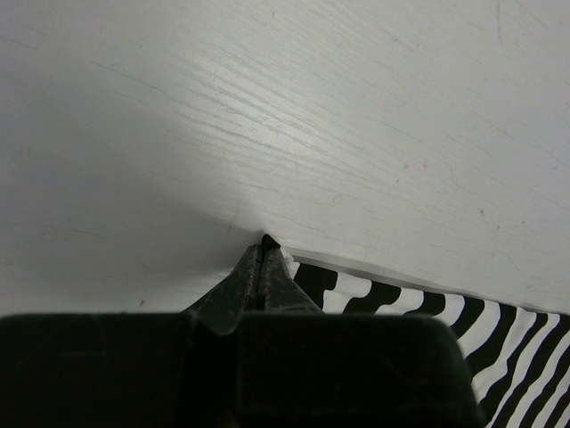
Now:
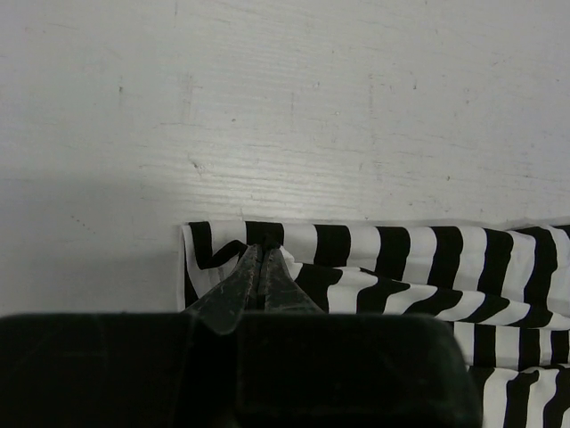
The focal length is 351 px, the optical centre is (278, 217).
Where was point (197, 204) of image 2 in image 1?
hidden
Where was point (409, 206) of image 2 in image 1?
hidden
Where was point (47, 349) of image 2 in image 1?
on the gripper
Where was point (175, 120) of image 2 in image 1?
hidden
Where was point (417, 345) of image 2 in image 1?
on the gripper
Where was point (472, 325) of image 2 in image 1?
out of view
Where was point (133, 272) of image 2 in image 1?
out of view
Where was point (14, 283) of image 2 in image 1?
out of view
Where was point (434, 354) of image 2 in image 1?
on the gripper
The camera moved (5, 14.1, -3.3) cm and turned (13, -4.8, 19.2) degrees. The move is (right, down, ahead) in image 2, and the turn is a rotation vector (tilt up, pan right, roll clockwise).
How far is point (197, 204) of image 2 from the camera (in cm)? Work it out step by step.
In image 1: hidden, so can't triangulate
Depth ≈ 17.8 cm
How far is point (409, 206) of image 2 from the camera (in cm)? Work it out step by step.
In image 1: hidden, so can't triangulate
Depth ≈ 21.9 cm
